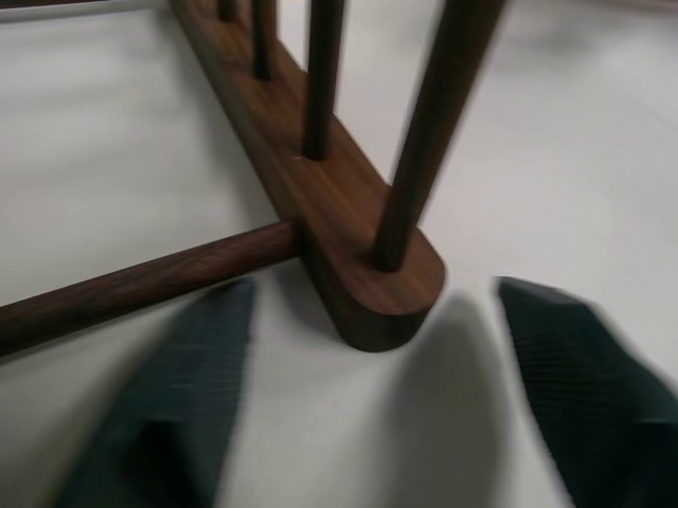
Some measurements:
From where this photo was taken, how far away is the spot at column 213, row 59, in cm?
14.0cm
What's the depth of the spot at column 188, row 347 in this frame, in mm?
73mm
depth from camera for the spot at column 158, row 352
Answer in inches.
2.9in
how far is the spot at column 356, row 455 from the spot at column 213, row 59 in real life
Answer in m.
0.129m
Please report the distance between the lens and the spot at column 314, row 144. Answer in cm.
10.7cm
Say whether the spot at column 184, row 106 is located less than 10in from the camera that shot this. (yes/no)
yes
